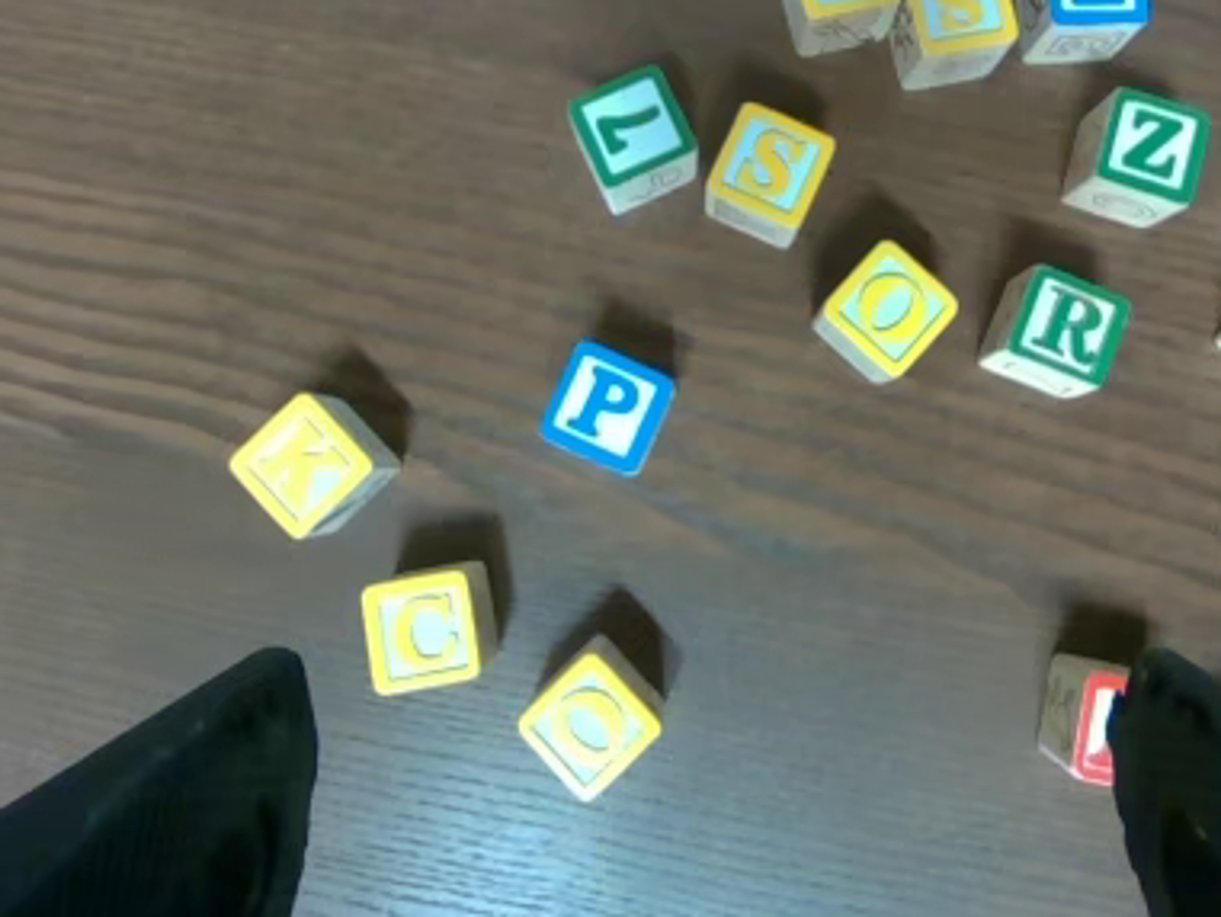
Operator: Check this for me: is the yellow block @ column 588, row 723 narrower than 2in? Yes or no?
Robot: yes
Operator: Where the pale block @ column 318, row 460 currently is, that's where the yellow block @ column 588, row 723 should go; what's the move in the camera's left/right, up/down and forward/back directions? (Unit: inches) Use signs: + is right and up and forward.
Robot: -3.0, 2.8, 0.3
